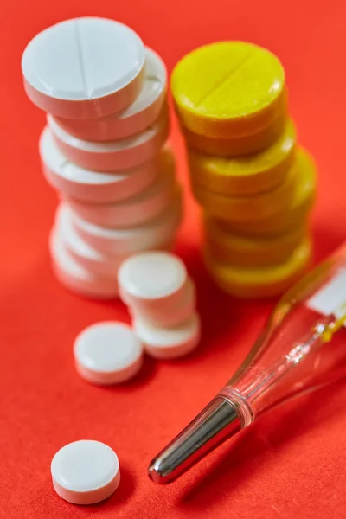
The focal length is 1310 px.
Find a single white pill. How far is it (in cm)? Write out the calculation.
Pixel: (97, 179)
Opposite edges: (43, 169), (152, 181)
Apparent size = sqrt((152 - 43)**2 + (181 - 169)**2) = 110 px
Real size ~ 1.2 cm
Distance from the camera = focal length * real size / apparent size = 1310 * 1.2 / 110 = 14.3 cm
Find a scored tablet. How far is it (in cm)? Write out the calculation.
Pixel: (84, 67)
Opposite edges: (23, 75), (144, 59)
Apparent size = sqrt((144 - 23)**2 + (75 - 59)**2) = 122 px
Real size ~ 1.3 cm
Distance from the camera = focal length * real size / apparent size = 1310 * 1.3 / 122 = 14.0 cm
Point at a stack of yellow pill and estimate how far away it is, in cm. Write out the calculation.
Pixel: (246, 166)
Opposite edges: (221, 41), (270, 294)
Apparent size = sqrt((270 - 221)**2 + (294 - 41)**2) = 258 px
Real size ~ 2.8 cm
Distance from the camera = focal length * real size / apparent size = 1310 * 2.8 / 258 = 14.2 cm
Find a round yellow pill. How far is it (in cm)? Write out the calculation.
Pixel: (228, 89)
Opposite edges: (172, 94), (284, 84)
Apparent size = sqrt((284 - 172)**2 + (94 - 84)**2) = 112 px
Real size ~ 1.2 cm
Distance from the camera = focal length * real size / apparent size = 1310 * 1.2 / 112 = 14.0 cm
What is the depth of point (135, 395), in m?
0.14
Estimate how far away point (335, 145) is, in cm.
16.9
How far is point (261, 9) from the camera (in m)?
0.18
